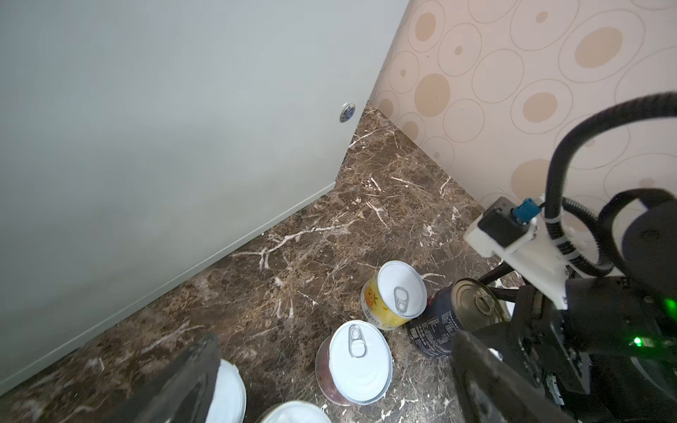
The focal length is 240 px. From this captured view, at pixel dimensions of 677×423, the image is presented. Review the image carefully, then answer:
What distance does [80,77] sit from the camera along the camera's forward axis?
4.49 inches

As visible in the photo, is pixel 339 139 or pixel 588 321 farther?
pixel 339 139

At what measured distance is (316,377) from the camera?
288 millimetres

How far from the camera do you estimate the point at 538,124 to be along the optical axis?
1.723ft

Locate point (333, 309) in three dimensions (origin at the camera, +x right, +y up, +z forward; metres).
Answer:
(-0.004, -0.133, 0.343)

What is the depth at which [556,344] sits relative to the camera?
18.5 cm

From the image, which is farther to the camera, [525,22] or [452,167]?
[452,167]

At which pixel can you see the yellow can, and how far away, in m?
(395, 295), 0.318 m

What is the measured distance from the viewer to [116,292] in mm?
228

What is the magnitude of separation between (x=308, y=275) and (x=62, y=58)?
0.31 meters

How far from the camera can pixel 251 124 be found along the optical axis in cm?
21.1

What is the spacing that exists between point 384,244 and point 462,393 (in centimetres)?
35.3

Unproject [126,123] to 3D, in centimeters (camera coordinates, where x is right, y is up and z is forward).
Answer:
(-12.4, 4.9, 14.0)

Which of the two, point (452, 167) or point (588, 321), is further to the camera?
point (452, 167)

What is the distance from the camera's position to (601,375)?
0.32 meters

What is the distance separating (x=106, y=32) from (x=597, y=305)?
13.92 inches

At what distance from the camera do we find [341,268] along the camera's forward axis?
0.38m

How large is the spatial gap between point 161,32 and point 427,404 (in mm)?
432
